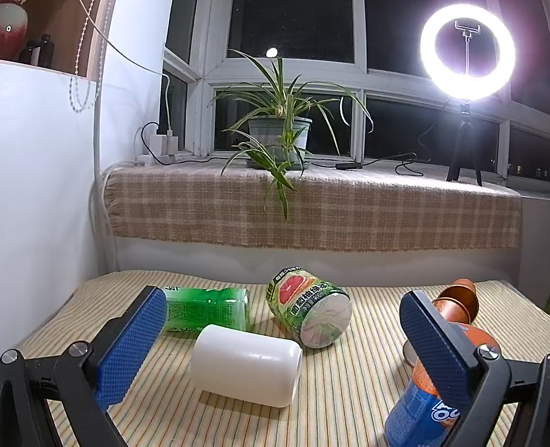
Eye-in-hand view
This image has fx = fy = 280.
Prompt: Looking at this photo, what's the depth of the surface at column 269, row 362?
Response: 23.0 cm

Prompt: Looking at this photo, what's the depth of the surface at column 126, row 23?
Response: 47.5 cm

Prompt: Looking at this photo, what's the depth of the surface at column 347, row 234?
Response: 51.4 cm

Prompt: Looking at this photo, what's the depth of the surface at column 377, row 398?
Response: 24.9 cm

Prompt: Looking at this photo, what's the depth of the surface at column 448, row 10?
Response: 45.1 cm

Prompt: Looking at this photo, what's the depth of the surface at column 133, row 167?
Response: 56.9 cm

